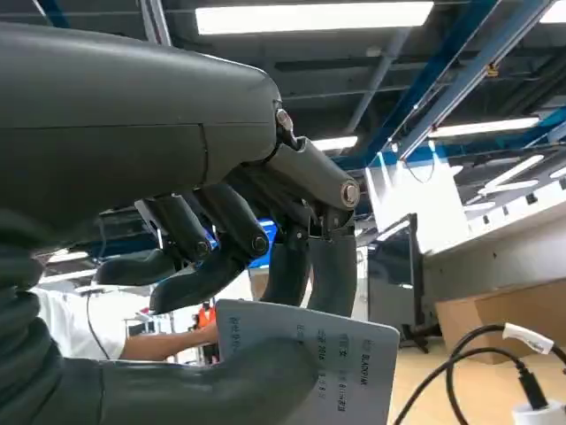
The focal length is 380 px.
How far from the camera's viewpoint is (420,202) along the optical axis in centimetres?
432.8

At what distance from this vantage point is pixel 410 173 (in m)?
4.451

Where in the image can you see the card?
(333, 367)

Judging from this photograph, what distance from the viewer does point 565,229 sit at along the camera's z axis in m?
0.704

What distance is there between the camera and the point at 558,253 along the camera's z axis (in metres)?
0.732
